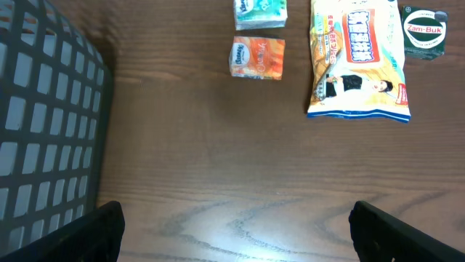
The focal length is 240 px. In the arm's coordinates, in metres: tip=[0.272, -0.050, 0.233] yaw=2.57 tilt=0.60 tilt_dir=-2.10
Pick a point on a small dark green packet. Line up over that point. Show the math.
Small dark green packet: pixel (423, 21)
Spot straight below the gripper: (238, 179)
Offset right in the picture ≈ 0.255 m
Offset up in the picture ≈ 0.217 m
Picture right, in the arm's axes = (cos(yaw), sin(yaw)) = (cos(2.57), sin(2.57)) = (-0.841, 0.541)
Picture up, in the arm's axes = (-sin(yaw), cos(yaw)) = (-0.541, -0.841)
Move = offset right · picture right + offset up · picture up = 0.255 · (-0.841, 0.541) + 0.217 · (-0.541, -0.841) = (-0.332, -0.045) m
Target = tip + move = (0.272, -0.050) + (-0.332, -0.045) = (-0.060, -0.095) m
Length of the move = √((-0.332)² + (-0.045)²) = 0.335 m
Lined up before the move (within 0.02 m)? 0.335 ≥ 0.02, so no
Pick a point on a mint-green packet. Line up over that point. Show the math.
Mint-green packet: pixel (259, 14)
Spot straight below the gripper: (238, 179)
Offset right in the picture ≈ 0.027 m
Offset up in the picture ≈ 0.229 m
Picture right, in the arm's axes = (cos(yaw), sin(yaw)) = (cos(2.57), sin(2.57)) = (-0.841, 0.541)
Picture up, in the arm's axes = (-sin(yaw), cos(yaw)) = (-0.541, -0.841)
Move = offset right · picture right + offset up · picture up = 0.027 · (-0.841, 0.541) + 0.229 · (-0.541, -0.841) = (-0.147, -0.178) m
Target = tip + move = (0.272, -0.050) + (-0.147, -0.178) = (0.125, -0.228) m
Length of the move = √((-0.147)² + (-0.178)²) = 0.231 m
Lined up before the move (within 0.02 m)? 0.231 ≥ 0.02, so no
